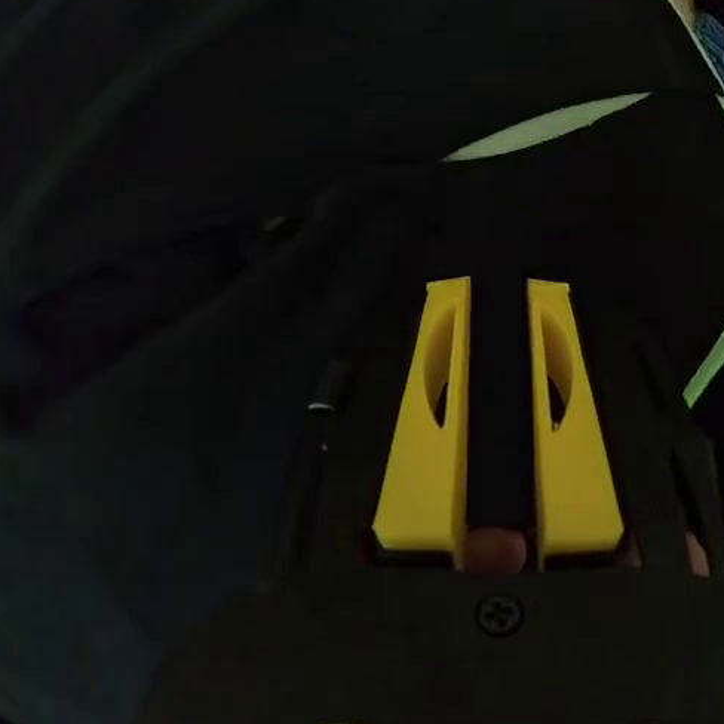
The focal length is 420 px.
spatial distance the surface at (276, 17) to the surface at (432, 589) - 32.5 cm
the surface at (276, 17) or the surface at (432, 589) in front - the surface at (432, 589)
distant one of the surface at (524, 88), the surface at (257, 125) - the surface at (524, 88)
the surface at (380, 0) camera depth - 25.2 cm
measured depth of the surface at (478, 100) - 27.1 cm
